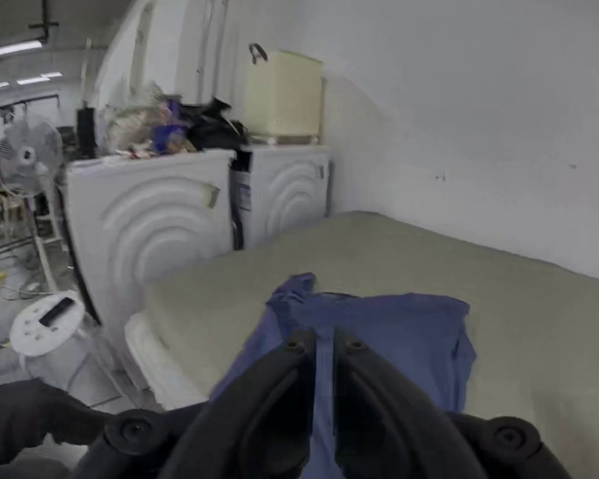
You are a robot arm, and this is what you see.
Question: Depth of the spot at pixel (440, 292) from the viewer (cm)? Number only.
Answer: 64.4

Question: Which is farther away in this picture, the spot at pixel (441, 379) or the spot at pixel (223, 118)?
Answer: spot at pixel (223, 118)

Question: From the camera, how far is the spot at pixel (219, 29) (cm)? Number only.
Answer: 132.6

